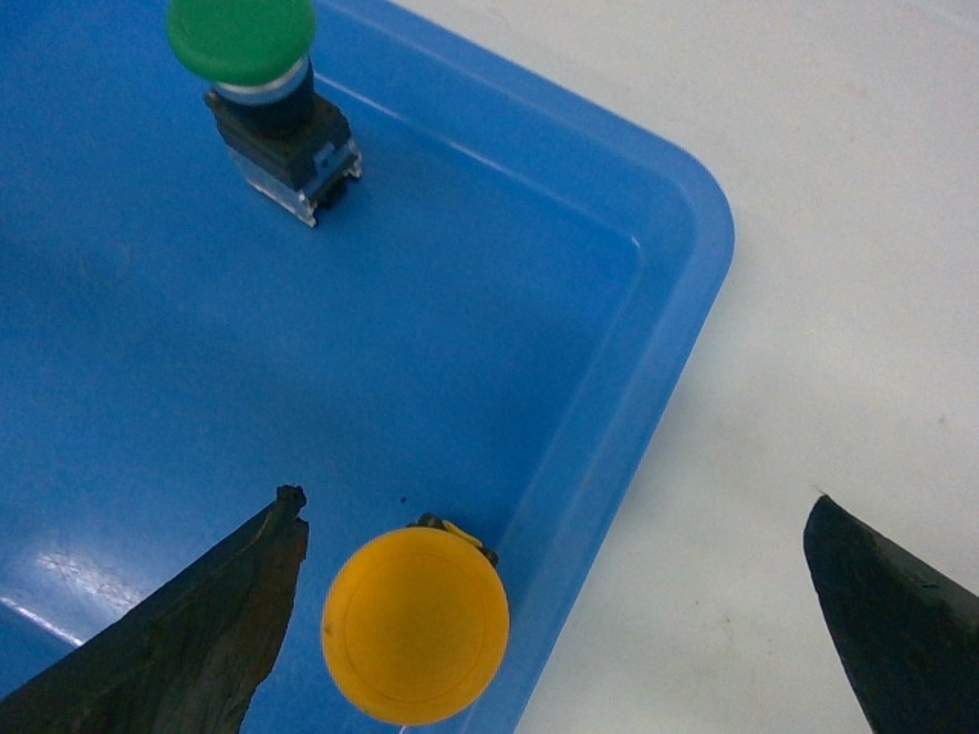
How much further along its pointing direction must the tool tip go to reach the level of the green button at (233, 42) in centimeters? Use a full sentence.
The forward distance from the fingertips along the gripper's axis to the green button at (233, 42) is 10.3 cm.

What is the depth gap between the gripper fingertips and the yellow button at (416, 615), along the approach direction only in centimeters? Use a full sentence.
Measured along the approach axis, the fingertips are short of the yellow button at (416, 615) by 0.7 cm.

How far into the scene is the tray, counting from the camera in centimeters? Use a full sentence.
The distance from the camera to the tray is 21.7 cm.

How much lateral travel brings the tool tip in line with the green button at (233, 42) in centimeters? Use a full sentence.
The lateral offset of the green button at (233, 42) from the gripper fingertips is 7.8 cm to the left.

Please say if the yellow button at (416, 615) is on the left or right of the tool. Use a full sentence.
The lateral correction needed for the yellow button at (416, 615) is to the left.

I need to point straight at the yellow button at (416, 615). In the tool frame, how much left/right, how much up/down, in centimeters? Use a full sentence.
The gripper should go 2.5 cm to the left and 3.0 cm down.

